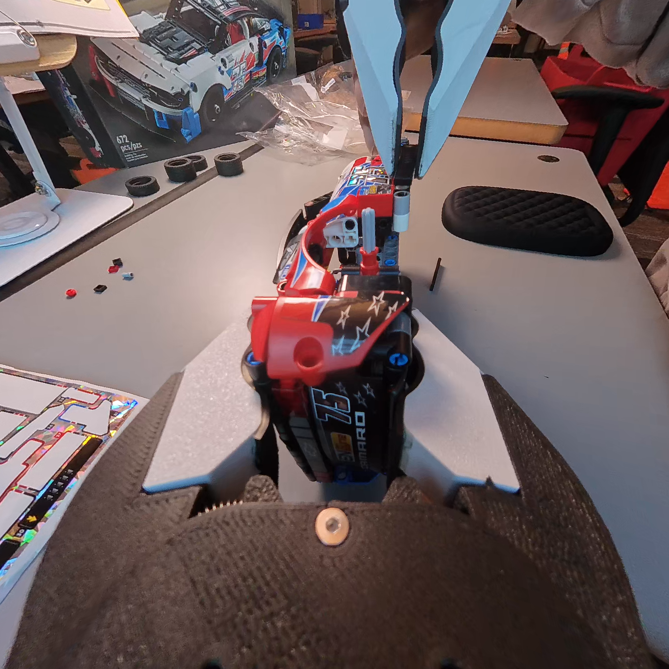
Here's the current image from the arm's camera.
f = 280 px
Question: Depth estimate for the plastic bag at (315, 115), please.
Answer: About 50.1 cm.

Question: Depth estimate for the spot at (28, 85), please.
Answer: About 117.9 cm.

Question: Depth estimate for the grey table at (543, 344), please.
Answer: About 23.1 cm.

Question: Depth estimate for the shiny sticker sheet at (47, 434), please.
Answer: About 17.8 cm.

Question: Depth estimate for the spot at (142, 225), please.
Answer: About 36.1 cm.

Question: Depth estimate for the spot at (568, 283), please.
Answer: About 28.3 cm.

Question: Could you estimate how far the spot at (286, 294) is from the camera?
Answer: About 9.4 cm.

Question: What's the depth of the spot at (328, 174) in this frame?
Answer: About 46.8 cm.

